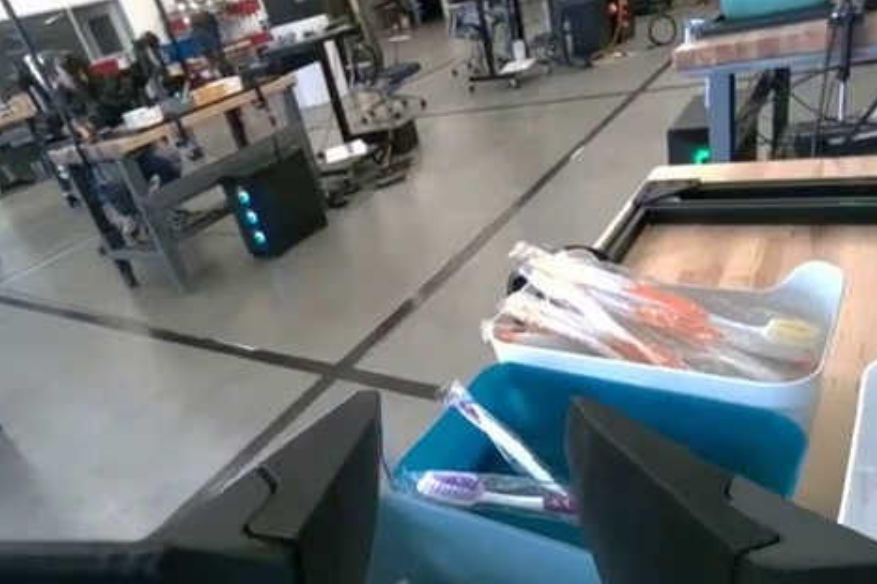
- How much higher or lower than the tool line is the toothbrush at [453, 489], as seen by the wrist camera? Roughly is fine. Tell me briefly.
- Go 12 centimeters down.
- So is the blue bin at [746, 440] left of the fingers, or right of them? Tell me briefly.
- The blue bin at [746, 440]? right.
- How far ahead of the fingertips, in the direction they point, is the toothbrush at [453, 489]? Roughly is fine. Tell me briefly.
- Still 16 centimeters.
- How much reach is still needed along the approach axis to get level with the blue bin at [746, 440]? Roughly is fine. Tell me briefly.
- Around 18 centimeters to go.
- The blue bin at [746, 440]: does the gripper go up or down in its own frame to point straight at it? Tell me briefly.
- Go down.
